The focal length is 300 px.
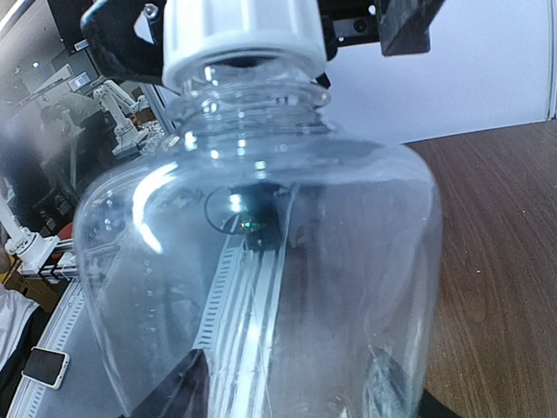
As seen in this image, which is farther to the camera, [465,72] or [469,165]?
[465,72]

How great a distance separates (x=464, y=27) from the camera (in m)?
0.47

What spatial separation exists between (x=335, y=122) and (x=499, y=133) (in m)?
0.39

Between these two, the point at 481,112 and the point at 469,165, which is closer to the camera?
the point at 469,165

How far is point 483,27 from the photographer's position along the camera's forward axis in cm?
46.2

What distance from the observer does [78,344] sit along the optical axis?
1.454 feet

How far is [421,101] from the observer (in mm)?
592

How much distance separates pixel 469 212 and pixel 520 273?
0.452 ft

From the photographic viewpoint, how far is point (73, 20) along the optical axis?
1.704ft

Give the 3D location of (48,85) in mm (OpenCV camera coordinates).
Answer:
(-2839, -1470, 2573)

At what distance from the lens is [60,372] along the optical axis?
383 mm

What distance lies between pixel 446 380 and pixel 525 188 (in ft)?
1.20

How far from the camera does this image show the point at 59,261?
0.68m

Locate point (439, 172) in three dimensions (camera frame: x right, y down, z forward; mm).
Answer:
(301, -66, 511)

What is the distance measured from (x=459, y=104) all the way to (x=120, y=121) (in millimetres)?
1293

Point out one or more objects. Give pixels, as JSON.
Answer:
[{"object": "clear bottle", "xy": [262, 262]}]

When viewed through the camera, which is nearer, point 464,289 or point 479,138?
point 464,289

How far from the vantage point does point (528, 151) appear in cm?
46.2
